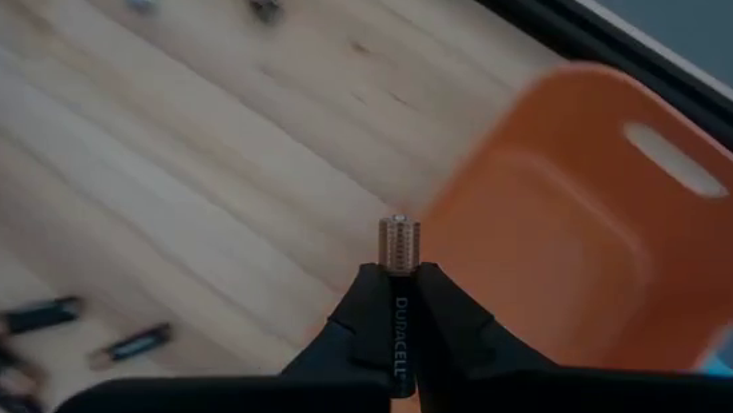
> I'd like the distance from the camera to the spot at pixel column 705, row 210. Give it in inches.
Close to 7.8 in.
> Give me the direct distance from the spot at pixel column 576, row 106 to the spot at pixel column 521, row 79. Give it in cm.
About 6.4 cm, straight-line.
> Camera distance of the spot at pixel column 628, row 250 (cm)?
About 24.4 cm.
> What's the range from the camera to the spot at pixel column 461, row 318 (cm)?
I'd estimate 7.4 cm.
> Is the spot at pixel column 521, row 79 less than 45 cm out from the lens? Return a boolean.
true
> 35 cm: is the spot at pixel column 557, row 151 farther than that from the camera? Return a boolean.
false
